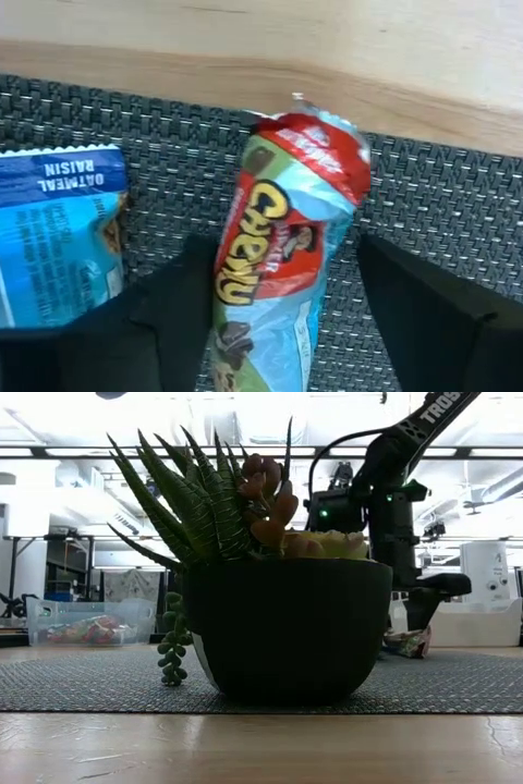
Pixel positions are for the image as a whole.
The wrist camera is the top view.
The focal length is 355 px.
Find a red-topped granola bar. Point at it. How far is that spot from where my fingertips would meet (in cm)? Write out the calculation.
Where the fingertips would meet: at (298, 252), depth: about 10.9 cm
Red-topped granola bar: at (283, 256), depth: about 8.1 cm
Forward = object depth - fingertip depth = 8.1 - 10.9 = -2.8 cm
Right of the fingertips: about -0.6 cm
Down from the fingertips: about -0.4 cm
Total distance = sqrt(forward^2 + right^2 + down^2) = sqrt((-2.8)^2 + (-0.6)^2 + (-0.4)^2) = 2.9 cm
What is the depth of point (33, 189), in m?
0.09
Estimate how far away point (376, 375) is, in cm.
13.3
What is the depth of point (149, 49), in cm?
9.0
